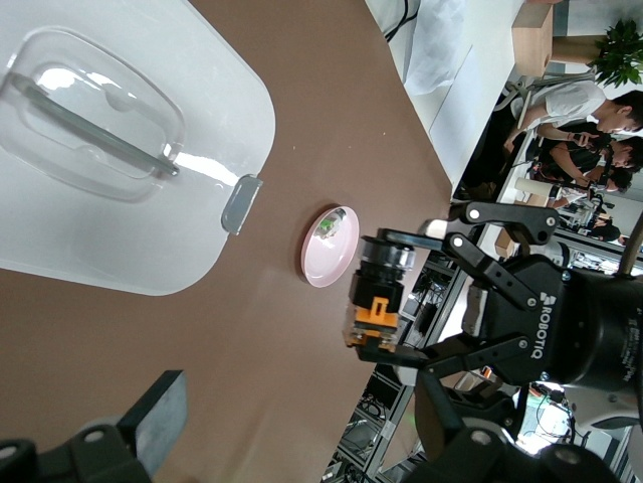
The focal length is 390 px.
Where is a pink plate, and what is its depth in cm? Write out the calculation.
Position in the image: (332, 247)
Opposite edges: (316, 287), (342, 207)
Span in the image = √((342 - 316)² + (287 - 207)²) = 84 px
Physical span ≈ 18.0 cm
Distance = focal length · physical span / span in the image = 390 · 18.0 / 84 = 83.6 cm
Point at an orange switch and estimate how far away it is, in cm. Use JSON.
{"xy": [376, 316], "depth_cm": 23.5}
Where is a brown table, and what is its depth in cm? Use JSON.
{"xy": [251, 382], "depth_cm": 80.2}
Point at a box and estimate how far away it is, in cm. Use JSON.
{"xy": [121, 141], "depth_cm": 28.3}
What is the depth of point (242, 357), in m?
0.749
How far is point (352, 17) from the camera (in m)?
0.660
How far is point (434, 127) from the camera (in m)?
1.067
